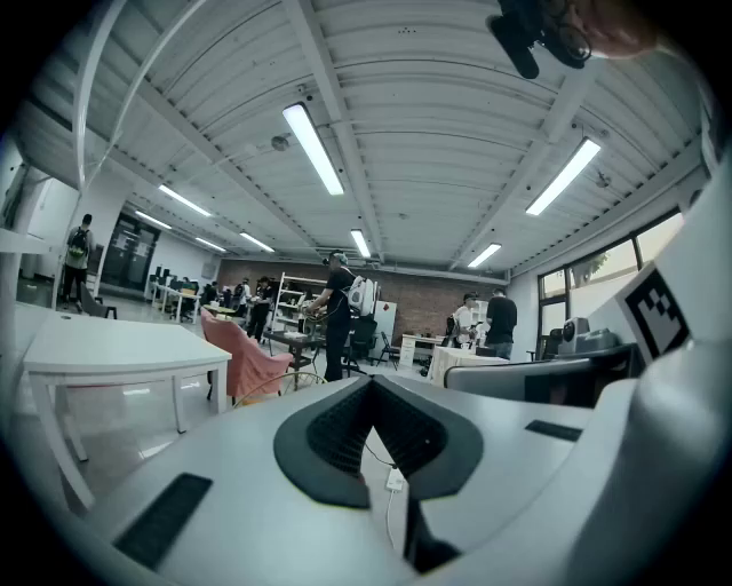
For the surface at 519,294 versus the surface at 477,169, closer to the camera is the surface at 477,169.
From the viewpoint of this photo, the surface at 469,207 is 2.25 meters away.
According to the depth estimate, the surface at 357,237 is 3.11 meters from the camera.
